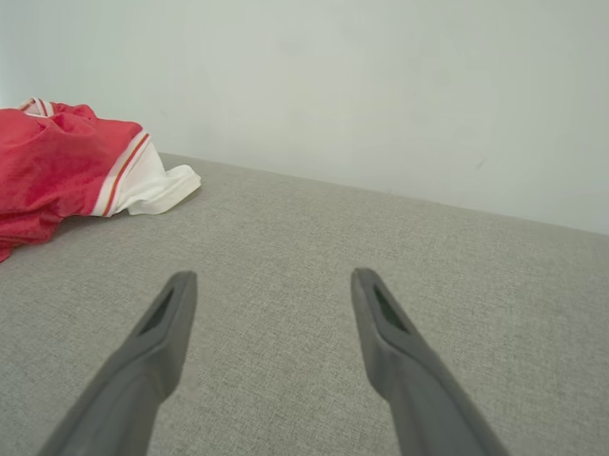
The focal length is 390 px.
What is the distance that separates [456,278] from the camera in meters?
0.291

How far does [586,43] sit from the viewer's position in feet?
1.486

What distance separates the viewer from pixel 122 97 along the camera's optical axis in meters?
0.817

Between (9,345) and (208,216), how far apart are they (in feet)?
0.637

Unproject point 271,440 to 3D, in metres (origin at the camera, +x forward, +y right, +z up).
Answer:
(0.187, -0.017, -0.109)

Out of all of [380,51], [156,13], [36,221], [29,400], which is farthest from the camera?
[156,13]

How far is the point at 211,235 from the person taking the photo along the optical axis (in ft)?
1.140

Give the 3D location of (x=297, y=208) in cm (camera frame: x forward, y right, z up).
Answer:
(39.4, -0.8, 1.9)

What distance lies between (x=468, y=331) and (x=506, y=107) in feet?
1.244

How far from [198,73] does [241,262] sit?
0.516 meters

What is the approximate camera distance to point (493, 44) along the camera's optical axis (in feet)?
1.619

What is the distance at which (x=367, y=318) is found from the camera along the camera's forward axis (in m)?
0.092

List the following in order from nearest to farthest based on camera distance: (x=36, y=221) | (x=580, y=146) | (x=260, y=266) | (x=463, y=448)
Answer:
(x=463, y=448) → (x=260, y=266) → (x=36, y=221) → (x=580, y=146)

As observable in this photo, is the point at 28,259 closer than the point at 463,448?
No

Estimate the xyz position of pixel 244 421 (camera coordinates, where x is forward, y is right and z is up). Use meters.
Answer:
(0.196, -0.032, -0.104)

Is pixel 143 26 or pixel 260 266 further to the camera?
pixel 143 26

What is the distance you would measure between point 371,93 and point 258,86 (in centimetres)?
19.4

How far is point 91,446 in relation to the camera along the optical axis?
2.24 inches

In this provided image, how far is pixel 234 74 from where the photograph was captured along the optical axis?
26.49 inches

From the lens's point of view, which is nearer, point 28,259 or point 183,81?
point 28,259

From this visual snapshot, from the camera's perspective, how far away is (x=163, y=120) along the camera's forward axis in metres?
0.794

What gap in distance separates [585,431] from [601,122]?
422 millimetres

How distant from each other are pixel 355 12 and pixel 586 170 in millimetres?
361
